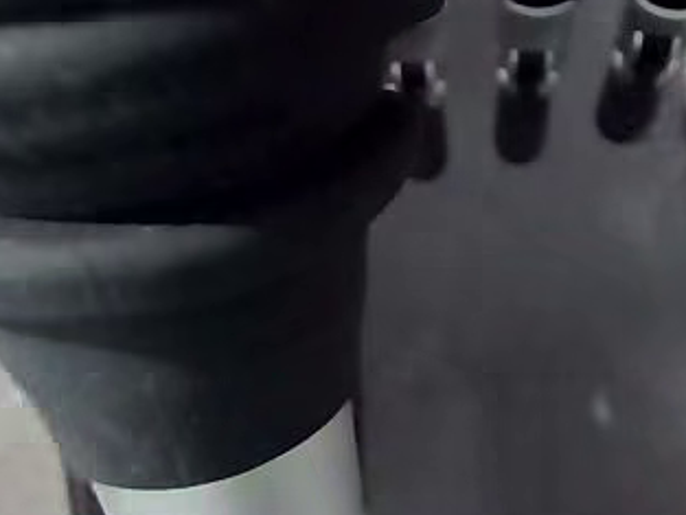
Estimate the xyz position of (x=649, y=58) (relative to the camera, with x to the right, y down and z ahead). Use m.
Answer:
(0.064, -0.042, 0.129)

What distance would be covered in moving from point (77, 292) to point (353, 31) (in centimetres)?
3.1

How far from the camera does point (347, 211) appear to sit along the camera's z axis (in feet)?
0.208

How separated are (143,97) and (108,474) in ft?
0.140

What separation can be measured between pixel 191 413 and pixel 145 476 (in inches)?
0.41

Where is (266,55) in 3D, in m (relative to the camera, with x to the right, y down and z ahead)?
(-0.006, -0.015, 0.052)

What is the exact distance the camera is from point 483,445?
271mm

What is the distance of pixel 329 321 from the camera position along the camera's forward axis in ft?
0.234

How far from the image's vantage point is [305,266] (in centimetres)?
6.3

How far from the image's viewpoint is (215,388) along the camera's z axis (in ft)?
0.221

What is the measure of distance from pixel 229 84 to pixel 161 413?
0.033 meters

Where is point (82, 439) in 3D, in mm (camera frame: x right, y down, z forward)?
(-25, 18, 72)

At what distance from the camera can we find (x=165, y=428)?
0.069 meters

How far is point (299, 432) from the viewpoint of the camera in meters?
0.075

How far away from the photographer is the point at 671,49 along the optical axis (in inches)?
4.92

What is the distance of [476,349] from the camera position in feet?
0.917

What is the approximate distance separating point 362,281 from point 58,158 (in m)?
0.038
